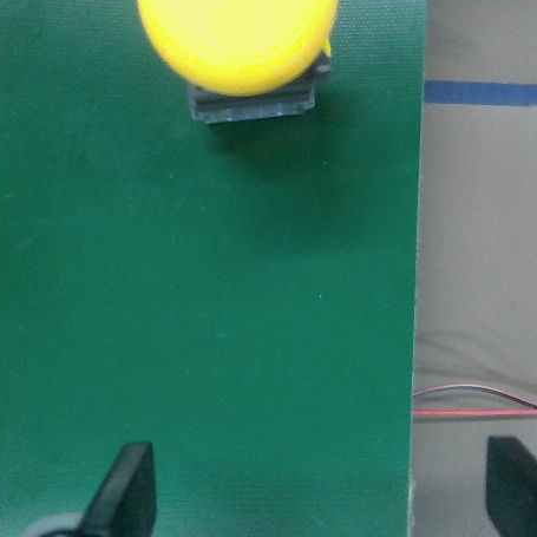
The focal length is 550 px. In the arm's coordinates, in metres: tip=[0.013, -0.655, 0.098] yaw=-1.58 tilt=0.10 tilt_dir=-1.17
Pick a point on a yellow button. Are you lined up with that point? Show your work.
Yellow button: at (238, 32)
Going straight down, the gripper lands at: (304, 418)
Offset right in the picture ~ -0.020 m
Offset up in the picture ~ 0.106 m
Picture right, in the arm's axes = (cos(yaw), sin(yaw)) = (cos(-1.58), sin(-1.58)) = (-0.009, -1.000)
Picture up, in the arm's axes = (-sin(yaw), cos(yaw)) = (1.000, -0.009)
Move = offset right * picture right + offset up * picture up = -0.020 * (-0.009, -1.000) + 0.106 * (1.000, -0.009) = (0.106, 0.019) m
Goal = tip + move = (0.013, -0.655) + (0.106, 0.019) = (0.119, -0.636) m
Distance to move = sqrt(0.106**2 + 0.019**2) = 0.108 m
Lined up (within 0.02 m)? 0.108 >= 0.02, so no
